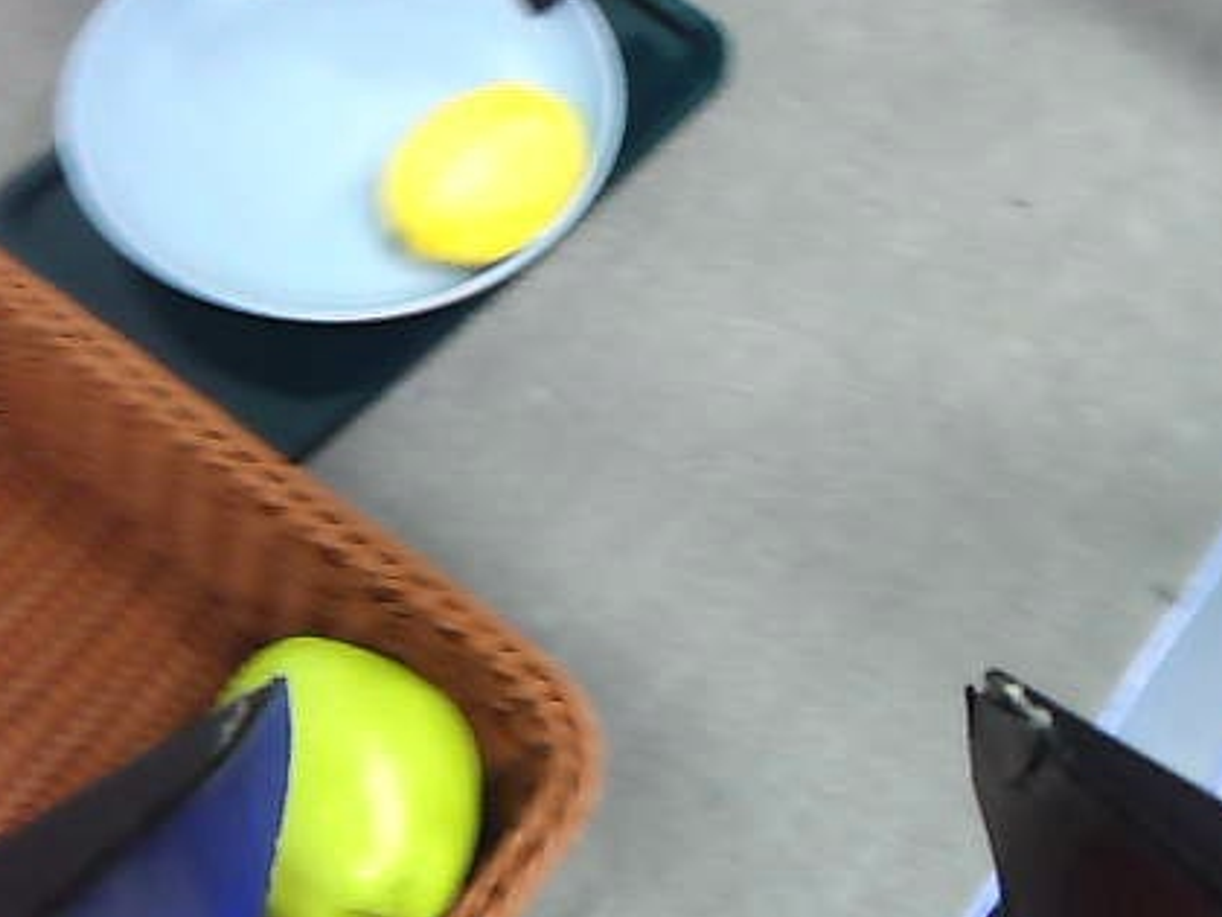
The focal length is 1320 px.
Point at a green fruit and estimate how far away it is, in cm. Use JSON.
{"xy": [376, 796], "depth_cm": 32.4}
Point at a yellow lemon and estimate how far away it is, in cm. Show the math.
Location: (484, 176)
Endpoints: (397, 240), (571, 109)
Apparent size = √((571 - 397)² + (240 - 109)²) = 218 px
True size ≈ 8.0 cm
Distance from the camera = focal length · true size / apparent size = 1320 · 8.0 / 218 = 48.4 cm
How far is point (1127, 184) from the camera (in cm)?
51.8
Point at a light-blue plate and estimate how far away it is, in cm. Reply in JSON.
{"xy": [240, 103], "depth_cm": 52.3}
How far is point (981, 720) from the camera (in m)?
0.129
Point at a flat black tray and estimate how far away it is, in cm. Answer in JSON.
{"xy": [659, 45], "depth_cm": 54.3}
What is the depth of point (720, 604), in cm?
43.6
